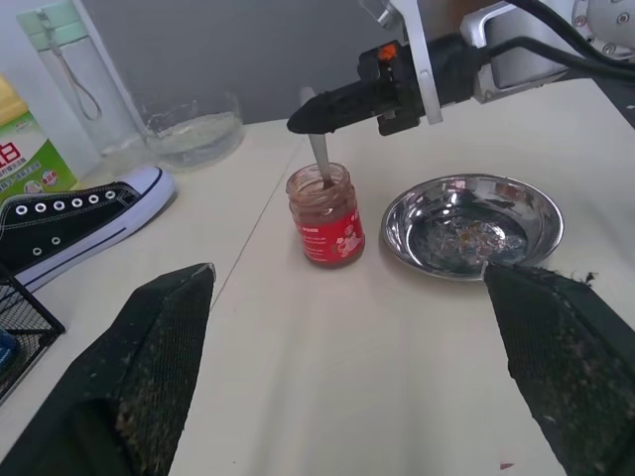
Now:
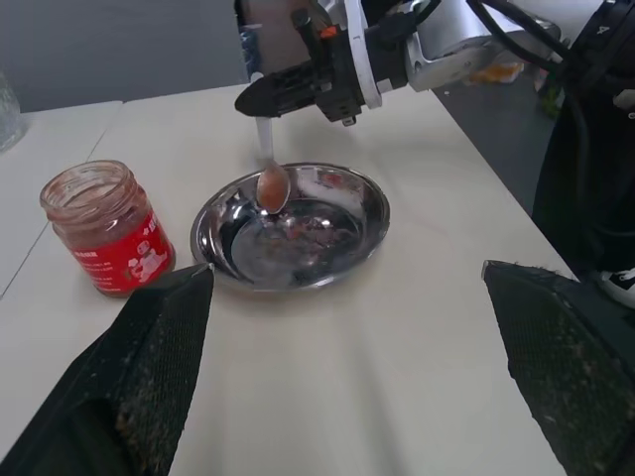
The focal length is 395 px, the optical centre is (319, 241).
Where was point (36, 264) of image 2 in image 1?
[258, 237]
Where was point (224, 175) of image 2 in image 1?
[404, 181]
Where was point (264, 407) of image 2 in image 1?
[435, 364]
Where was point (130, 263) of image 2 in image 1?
[338, 240]
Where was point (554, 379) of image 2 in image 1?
on the gripper
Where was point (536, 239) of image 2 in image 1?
out of view
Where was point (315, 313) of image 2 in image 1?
[482, 301]
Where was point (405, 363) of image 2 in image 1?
hidden
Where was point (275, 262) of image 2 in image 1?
[449, 256]
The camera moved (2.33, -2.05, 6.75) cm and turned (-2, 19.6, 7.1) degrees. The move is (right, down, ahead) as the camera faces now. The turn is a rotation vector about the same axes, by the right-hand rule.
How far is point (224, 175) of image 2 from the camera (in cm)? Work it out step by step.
In image 1: (404, 181)
Lens distortion: small
With the camera's turn undone = (404, 181) rotated by (2, -19.6, -7.1) degrees = (259, 166)
Disparity in x = 259 - 224 = 35 px
Pixels from centre = 259 - 319 = -60 px
Depth = (focal length * move right - pixels from centre * move ahead) / disparity = (395 * 2.33 - (-60) * 6.75) / 35 = (920.35 - (-405)) / 35 = 1325.35 / 35 = 37.9 cm
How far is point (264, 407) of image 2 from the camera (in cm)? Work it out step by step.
In image 1: (435, 364)
Lens distortion: small
With the camera's turn undone = (435, 364) rotated by (2, -19.6, -7.1) degrees = (309, 338)
Disparity in y = 338 - 407 = -69 px
Pixels from centre = 338 - 241 = 97 px
Depth = (focal length * move down - pixels from centre * move ahead) / disparity = (395 * (-2.05) - 97 * 6.75) / (-69) = (-809.75 - 654.75) / (-69) = -1464.5 / (-69) = 21.2 cm
